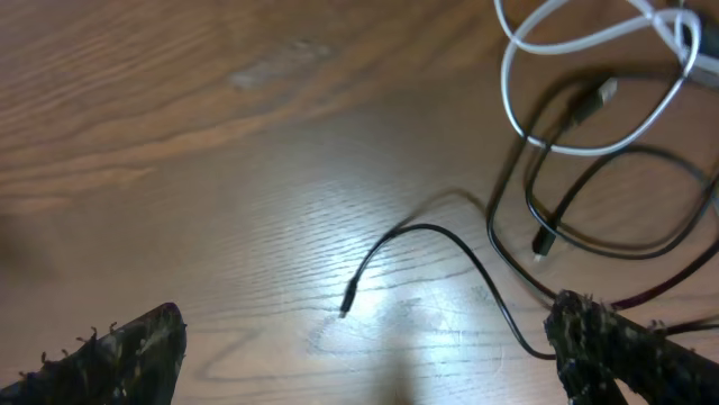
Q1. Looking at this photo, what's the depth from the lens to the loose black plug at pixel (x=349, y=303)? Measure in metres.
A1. approx. 0.340 m

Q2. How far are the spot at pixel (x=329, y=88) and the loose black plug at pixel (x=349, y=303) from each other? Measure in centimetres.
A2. approx. 19.2 cm

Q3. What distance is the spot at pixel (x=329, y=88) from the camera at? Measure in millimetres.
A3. approx. 279 mm

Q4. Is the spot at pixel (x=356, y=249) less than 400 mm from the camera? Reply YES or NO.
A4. YES

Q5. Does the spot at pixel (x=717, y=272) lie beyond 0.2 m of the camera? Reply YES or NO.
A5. YES

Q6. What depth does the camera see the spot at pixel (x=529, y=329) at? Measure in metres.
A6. approx. 0.323 m

